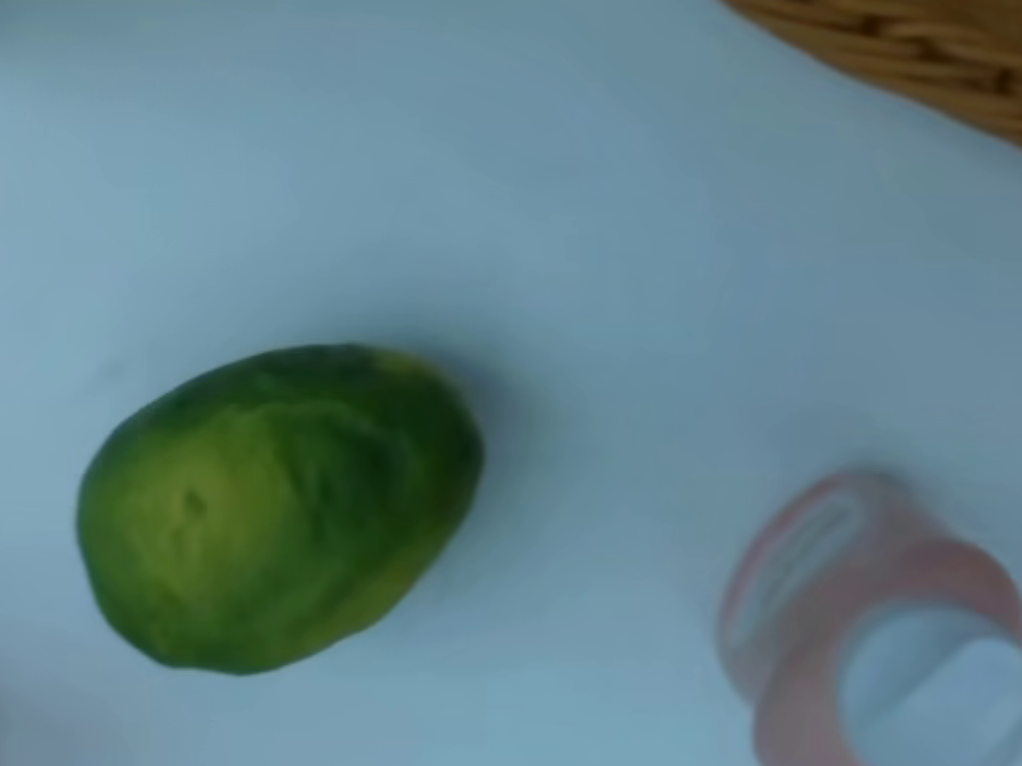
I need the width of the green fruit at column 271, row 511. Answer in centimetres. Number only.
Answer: 8.1
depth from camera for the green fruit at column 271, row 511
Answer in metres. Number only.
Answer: 0.247
